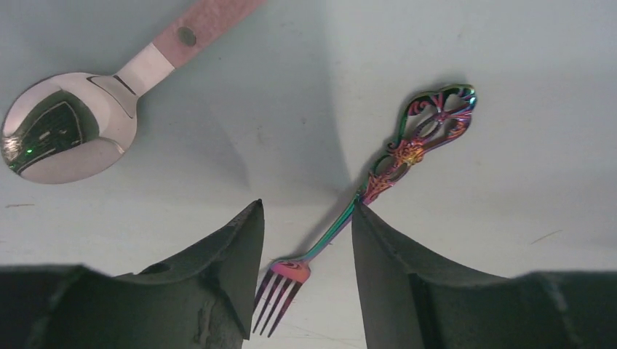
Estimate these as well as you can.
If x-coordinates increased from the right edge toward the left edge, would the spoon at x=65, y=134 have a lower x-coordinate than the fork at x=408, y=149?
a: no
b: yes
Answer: a
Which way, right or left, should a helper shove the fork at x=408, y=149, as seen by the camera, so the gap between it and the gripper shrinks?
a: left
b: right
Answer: a
